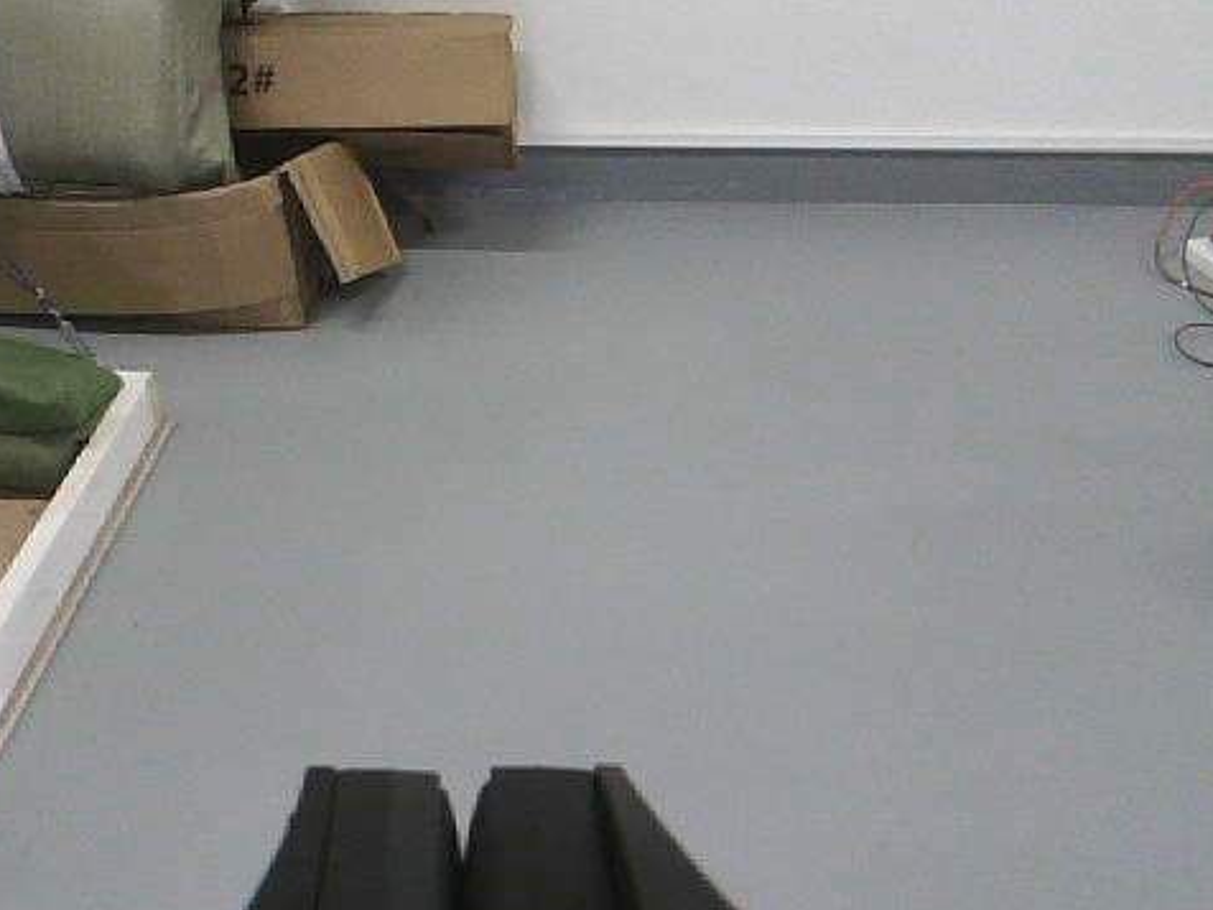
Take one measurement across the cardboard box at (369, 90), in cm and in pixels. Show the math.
Real span ≈ 26.1 cm
Endpoints: (369, 14), (369, 159)
Span in the image = 159 − 14 = 145 px
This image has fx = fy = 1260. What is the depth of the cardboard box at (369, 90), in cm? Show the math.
Depth = focal length × real span / span in the image = 1260 × 26.1 / 145 = 226.8 cm
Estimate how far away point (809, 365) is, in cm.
200.7
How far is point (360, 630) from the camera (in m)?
1.523
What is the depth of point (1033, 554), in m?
1.615
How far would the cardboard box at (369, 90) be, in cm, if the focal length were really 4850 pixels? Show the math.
Depth = focal length × real span / span in the image = 4850 × 26.1 / 145 = 873.0 cm
